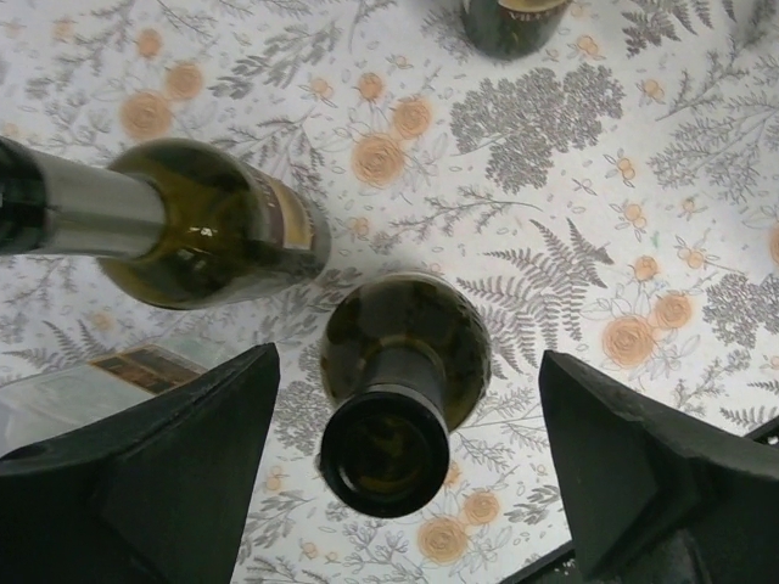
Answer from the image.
<question>To turn away from the floral cloth at (x=654, y=183), should the wrist camera pan left or right?</question>
<answer>Left</answer>
<question>If the wine bottle at (x=510, y=24) were pushed a little toward the left edge of the frame, would it get farther from the centre?</question>
<answer>No</answer>
<question>If the image is split into two equal columns numbered 0 and 1 from the right, which holds the floral cloth at (x=654, y=183), column 0 or column 1?</question>
<answer>Column 0</answer>
